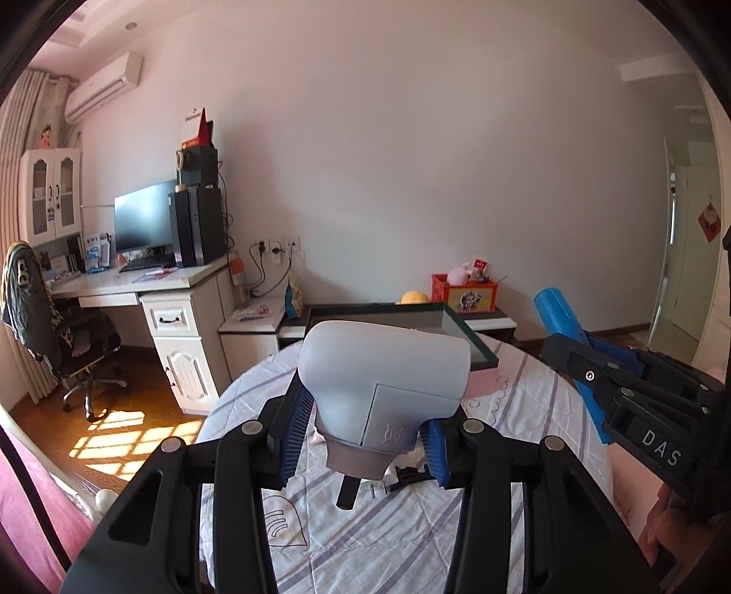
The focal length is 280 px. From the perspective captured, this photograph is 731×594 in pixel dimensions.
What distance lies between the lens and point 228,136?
49.52 inches

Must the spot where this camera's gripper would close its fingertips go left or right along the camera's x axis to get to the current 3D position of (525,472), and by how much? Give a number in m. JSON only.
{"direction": "right", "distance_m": 0.048}

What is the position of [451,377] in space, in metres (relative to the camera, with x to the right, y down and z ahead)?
(0.027, 0.022, 0.076)

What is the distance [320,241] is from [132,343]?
5.712 ft

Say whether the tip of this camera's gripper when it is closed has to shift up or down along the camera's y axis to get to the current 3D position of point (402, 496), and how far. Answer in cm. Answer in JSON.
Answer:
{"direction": "down", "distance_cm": 15.9}

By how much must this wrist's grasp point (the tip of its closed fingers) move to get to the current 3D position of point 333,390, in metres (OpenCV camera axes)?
(-0.008, -0.007, -0.045)

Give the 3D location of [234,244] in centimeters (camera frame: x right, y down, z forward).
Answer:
(-70.4, -31.9, 146.0)

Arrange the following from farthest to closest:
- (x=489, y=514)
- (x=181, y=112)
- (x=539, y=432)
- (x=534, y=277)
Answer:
(x=534, y=277) → (x=181, y=112) → (x=539, y=432) → (x=489, y=514)

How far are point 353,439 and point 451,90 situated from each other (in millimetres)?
1772

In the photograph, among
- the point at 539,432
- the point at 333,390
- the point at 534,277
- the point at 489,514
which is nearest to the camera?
the point at 489,514

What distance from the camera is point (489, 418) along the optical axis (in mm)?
323

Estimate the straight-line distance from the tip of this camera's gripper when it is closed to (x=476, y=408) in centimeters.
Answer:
29.1

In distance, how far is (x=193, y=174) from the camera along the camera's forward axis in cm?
106.7

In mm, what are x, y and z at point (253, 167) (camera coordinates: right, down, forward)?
(-572, -725, 1328)

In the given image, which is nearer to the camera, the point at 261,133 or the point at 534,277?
the point at 261,133

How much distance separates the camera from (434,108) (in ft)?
4.134

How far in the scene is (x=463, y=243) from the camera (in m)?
1.517

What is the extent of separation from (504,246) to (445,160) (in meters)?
0.630

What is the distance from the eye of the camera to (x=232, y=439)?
2.66 inches

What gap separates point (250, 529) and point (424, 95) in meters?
1.730

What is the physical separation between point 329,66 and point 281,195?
815 mm

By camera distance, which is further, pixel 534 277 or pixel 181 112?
pixel 534 277

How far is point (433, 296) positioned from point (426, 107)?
108.8 cm

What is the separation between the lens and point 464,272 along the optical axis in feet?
4.606

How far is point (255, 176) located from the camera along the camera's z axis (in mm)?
1345

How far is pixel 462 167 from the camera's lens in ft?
4.509
